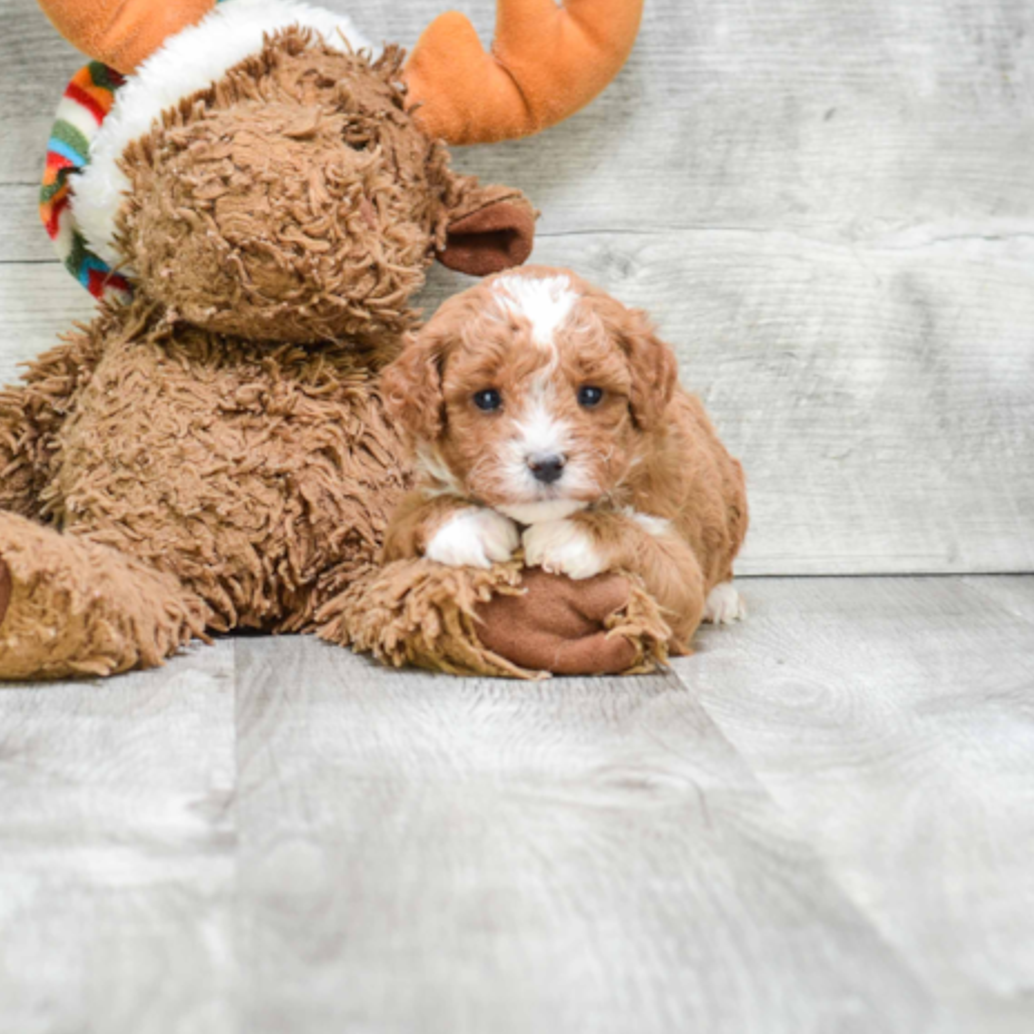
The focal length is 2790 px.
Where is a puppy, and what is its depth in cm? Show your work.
Pixel: (564, 446)
Edges: (417, 335), (738, 598)
Span in the image = sqrt((738 - 417)^2 + (598 - 335)^2) = 415 px
Actual span ≈ 16.5 cm
Distance from the camera = focal length * actual span / span in the image = 2790 * 16.5 / 415 = 110.9 cm
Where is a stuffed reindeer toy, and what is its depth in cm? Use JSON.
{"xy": [232, 328], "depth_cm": 119.8}
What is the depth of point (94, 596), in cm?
110.1
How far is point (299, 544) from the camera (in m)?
1.194
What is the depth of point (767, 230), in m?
1.345
